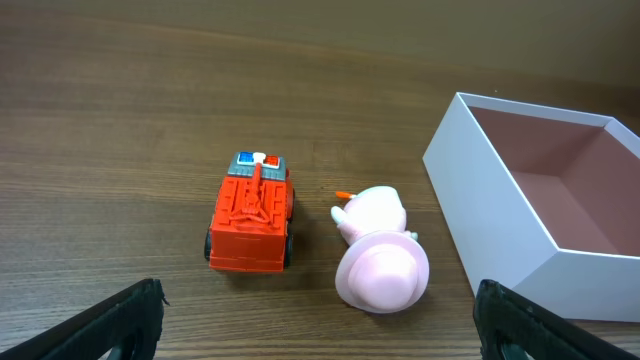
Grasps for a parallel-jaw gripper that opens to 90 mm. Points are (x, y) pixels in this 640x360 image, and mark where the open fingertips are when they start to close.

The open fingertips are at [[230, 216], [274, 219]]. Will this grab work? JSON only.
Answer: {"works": false, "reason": "too_narrow"}

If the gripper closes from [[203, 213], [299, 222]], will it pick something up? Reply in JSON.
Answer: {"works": true}

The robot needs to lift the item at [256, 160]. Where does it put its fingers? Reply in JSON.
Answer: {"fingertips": [[205, 208], [299, 217]]}

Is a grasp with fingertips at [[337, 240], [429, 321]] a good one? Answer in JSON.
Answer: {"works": true}

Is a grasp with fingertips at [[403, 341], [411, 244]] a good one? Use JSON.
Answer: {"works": true}

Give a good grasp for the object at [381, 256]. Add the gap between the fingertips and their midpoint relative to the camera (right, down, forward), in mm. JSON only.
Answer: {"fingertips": [[324, 260], [438, 284]], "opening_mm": 84, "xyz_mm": [43, 66, 233]}

